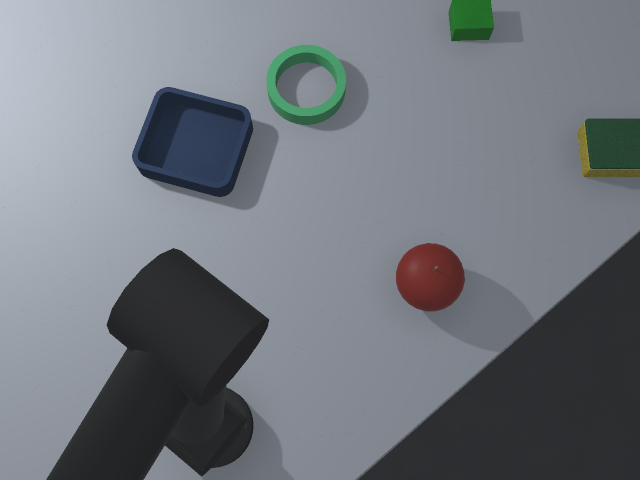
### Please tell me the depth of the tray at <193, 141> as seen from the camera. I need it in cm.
86.8 cm

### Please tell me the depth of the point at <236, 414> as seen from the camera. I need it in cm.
64.5 cm

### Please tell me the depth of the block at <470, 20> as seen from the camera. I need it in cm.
88.7 cm

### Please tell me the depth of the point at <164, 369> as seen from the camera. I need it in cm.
40.1 cm

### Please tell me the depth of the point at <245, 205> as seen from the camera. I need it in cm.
84.8 cm

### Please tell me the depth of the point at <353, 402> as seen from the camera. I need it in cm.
78.3 cm

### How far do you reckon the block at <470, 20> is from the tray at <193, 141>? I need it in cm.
37.7 cm

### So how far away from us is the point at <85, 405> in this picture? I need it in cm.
78.3 cm

